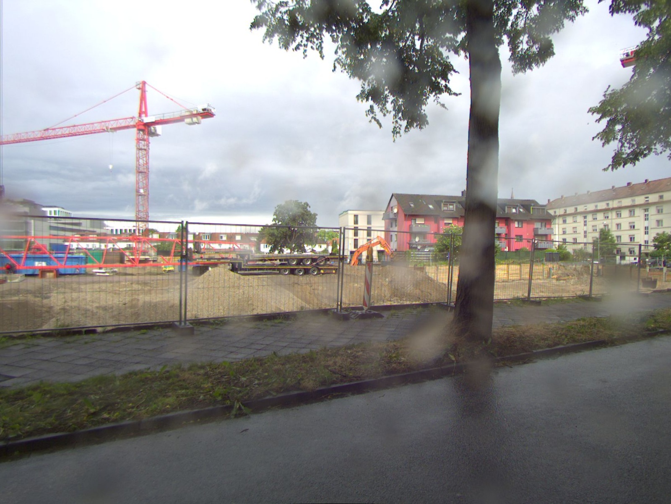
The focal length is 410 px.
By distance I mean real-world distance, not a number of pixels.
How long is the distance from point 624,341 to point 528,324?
1.70 metres

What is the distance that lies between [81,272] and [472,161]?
3336 centimetres

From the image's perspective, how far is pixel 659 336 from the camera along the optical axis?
8253 millimetres

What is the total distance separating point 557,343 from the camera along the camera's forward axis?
7252mm

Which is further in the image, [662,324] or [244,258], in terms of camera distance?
[244,258]

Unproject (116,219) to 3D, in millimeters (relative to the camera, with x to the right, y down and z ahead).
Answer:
(-3795, -547, 7200)

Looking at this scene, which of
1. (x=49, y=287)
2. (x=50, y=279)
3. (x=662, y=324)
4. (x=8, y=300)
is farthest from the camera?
(x=50, y=279)

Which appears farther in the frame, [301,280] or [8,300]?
[301,280]

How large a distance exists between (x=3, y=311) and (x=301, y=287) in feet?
69.1

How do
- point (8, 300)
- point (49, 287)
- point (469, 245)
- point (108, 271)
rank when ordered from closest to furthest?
point (469, 245)
point (8, 300)
point (49, 287)
point (108, 271)

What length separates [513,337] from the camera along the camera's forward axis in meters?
7.05

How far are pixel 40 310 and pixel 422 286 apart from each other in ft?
98.1

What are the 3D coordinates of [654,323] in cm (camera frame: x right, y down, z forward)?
(717, 154, 920)

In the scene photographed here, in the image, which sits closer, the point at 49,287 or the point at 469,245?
the point at 469,245

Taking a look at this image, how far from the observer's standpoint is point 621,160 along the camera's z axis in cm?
1546

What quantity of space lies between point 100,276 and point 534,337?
28907mm

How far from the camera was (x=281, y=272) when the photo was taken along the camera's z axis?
3537cm

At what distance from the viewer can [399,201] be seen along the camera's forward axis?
261 feet

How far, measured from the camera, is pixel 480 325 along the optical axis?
6761 mm

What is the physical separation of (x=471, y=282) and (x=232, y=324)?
184 inches

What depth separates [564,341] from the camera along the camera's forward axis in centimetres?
733

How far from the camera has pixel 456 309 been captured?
22.4 ft

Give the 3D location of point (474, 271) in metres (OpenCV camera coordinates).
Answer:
(2.29, 0.30, 6.76)
